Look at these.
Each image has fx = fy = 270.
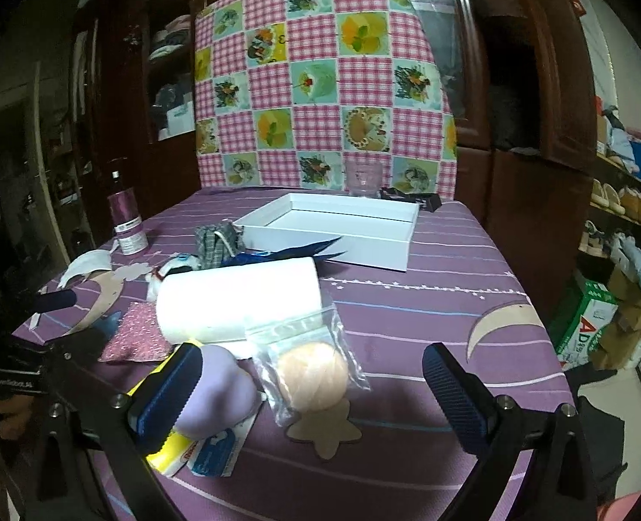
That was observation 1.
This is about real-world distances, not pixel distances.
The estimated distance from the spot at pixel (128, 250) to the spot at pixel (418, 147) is 67 cm.
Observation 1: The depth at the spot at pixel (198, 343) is 19 cm.
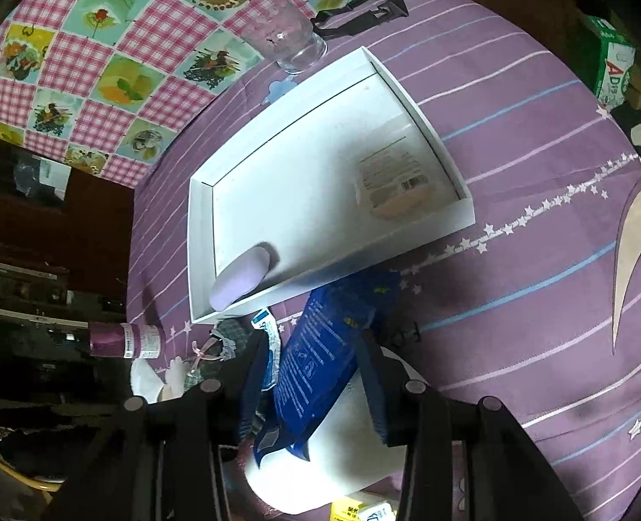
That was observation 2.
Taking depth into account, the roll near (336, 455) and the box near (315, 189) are 21 cm apart.
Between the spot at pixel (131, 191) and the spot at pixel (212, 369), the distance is 68 cm.
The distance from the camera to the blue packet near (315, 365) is 15 cm.
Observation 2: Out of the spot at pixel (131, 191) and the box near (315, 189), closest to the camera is the box near (315, 189).
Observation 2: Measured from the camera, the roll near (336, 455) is 12 cm away.
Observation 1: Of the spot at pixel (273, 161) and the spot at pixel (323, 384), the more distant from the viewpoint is the spot at pixel (273, 161).
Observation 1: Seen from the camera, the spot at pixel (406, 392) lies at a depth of 17 cm.
